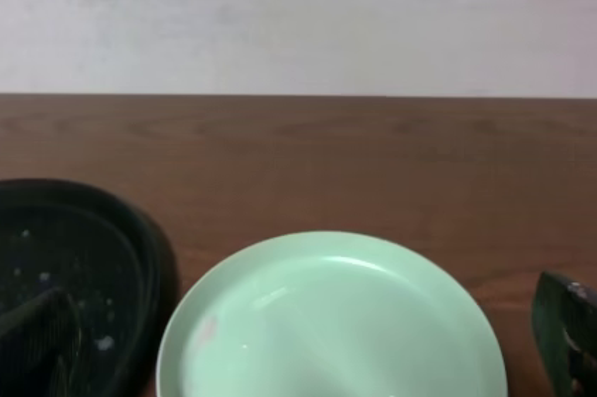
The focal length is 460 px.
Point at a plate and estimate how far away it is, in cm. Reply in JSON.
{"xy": [326, 321], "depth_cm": 29.9}
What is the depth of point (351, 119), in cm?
57.0
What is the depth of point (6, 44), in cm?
68.2
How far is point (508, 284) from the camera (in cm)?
32.3
